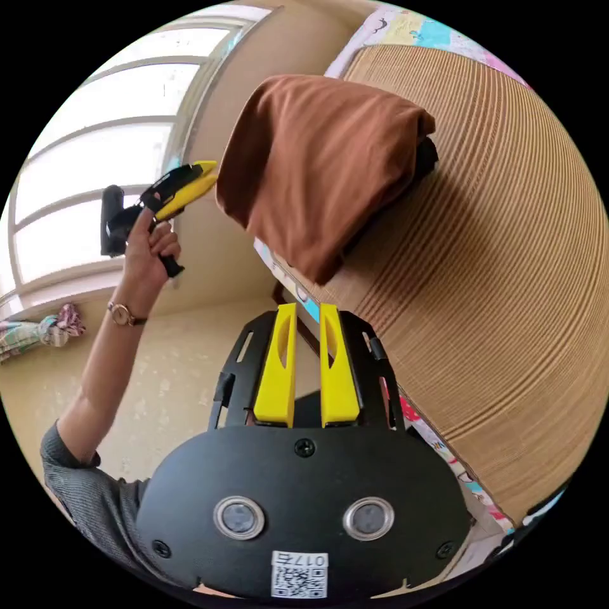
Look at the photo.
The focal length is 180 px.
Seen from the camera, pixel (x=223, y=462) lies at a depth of 0.039 m.
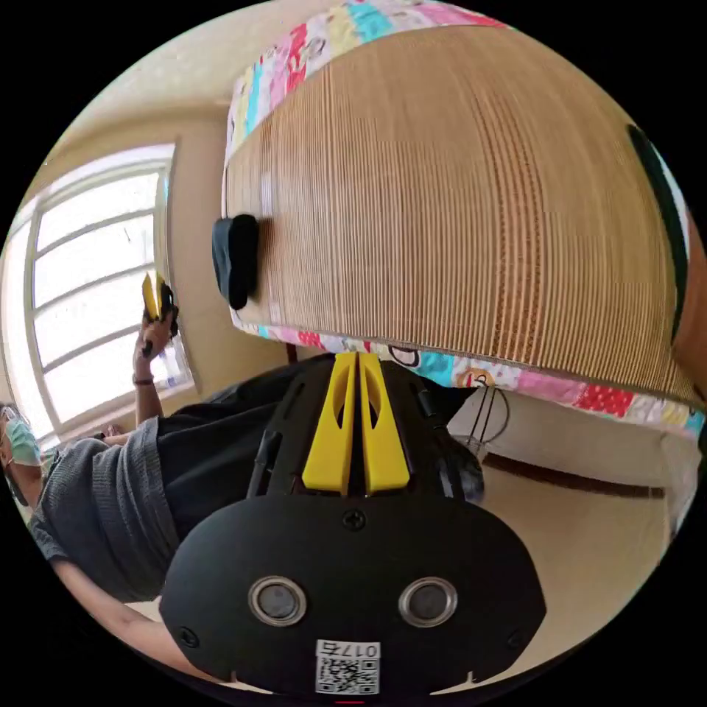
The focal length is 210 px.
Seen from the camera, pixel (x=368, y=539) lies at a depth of 0.041 m.
